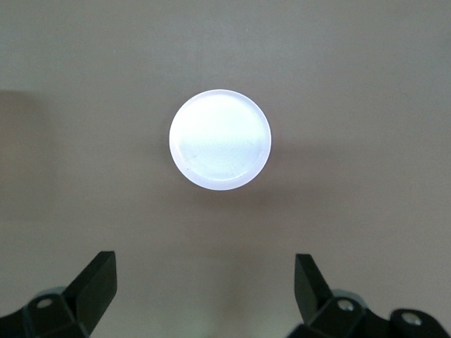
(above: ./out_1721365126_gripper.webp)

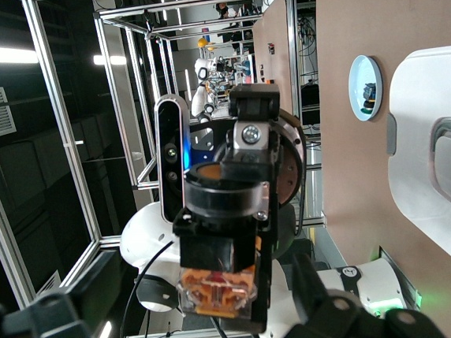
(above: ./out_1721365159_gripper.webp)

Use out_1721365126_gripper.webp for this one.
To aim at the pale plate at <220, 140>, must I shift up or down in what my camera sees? up
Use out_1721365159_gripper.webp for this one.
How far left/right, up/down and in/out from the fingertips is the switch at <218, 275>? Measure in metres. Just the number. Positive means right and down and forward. (0.004, 0.031, 0.042)
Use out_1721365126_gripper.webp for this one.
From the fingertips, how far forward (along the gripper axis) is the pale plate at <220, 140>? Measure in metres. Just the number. 0.407
